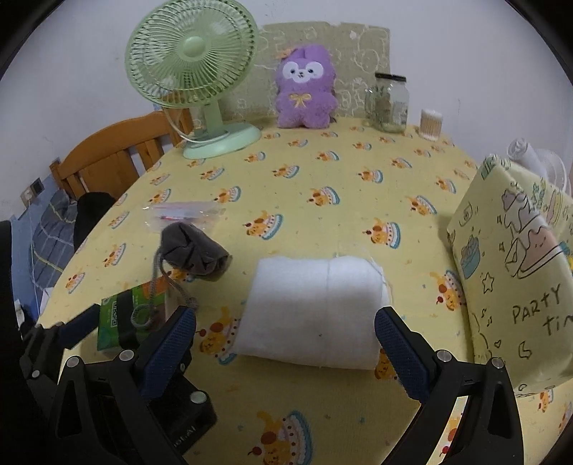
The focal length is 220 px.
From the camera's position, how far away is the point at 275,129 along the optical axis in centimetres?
46.0

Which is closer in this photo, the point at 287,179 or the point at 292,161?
the point at 287,179

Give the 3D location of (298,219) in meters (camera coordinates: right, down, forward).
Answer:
(0.014, -0.027, 0.221)

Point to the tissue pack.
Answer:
(132,318)

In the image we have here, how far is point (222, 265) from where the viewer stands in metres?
0.183

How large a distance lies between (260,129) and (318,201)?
1.106 ft

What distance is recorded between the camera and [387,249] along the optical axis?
7.13 inches

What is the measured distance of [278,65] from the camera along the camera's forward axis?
421 mm

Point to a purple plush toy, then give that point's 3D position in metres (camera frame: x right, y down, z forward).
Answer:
[304,89], at (0.041, -0.332, 0.382)

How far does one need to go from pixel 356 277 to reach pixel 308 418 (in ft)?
0.301

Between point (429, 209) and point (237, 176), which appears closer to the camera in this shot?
point (429, 209)

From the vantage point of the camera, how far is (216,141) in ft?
1.258

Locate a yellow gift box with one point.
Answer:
(511, 272)

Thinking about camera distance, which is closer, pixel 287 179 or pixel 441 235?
pixel 441 235

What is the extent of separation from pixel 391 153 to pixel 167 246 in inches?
14.35

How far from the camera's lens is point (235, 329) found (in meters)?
0.145

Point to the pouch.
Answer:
(193, 250)

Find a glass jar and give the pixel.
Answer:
[388,104]

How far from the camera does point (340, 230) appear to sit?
20.4cm

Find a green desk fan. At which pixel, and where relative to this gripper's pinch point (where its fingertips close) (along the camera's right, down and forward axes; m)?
(197, 79), offset (-0.135, -0.293, 0.117)

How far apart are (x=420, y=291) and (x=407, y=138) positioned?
398mm

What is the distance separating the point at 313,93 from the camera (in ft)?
1.265

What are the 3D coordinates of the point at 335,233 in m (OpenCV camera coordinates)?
(0.047, -0.012, 0.203)
